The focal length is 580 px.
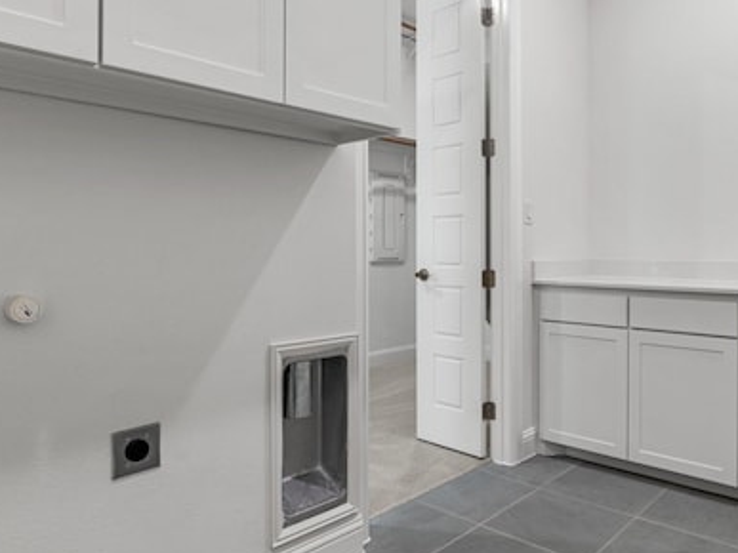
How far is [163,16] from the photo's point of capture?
1205 millimetres

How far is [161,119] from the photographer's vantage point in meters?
1.53

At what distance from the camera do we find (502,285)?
2.68m

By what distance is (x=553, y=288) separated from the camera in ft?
8.93

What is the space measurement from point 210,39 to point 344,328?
0.97 meters

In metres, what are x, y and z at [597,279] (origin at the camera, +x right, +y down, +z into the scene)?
(1.14, 0.01, 2.76)

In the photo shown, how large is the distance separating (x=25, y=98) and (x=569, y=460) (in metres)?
2.54

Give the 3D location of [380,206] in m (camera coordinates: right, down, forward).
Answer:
(0.13, -0.64, 5.37)

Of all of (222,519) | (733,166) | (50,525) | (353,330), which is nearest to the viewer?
(50,525)

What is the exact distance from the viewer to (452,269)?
292cm

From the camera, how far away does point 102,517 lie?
57.3 inches

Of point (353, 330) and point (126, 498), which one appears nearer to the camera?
point (126, 498)

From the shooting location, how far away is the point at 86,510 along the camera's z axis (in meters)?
1.43

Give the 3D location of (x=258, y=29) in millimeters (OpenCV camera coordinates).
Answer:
(-241, -558, 1348)

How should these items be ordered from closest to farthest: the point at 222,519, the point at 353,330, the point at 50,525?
the point at 50,525, the point at 222,519, the point at 353,330

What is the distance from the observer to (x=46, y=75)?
1245mm

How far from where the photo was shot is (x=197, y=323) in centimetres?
160

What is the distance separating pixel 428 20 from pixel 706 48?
1.43 metres

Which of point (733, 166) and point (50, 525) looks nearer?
point (50, 525)

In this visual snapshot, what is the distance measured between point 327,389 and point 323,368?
7 centimetres

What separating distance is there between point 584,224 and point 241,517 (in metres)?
2.35

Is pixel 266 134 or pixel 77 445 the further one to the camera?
pixel 266 134

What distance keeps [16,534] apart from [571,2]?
10.6 feet
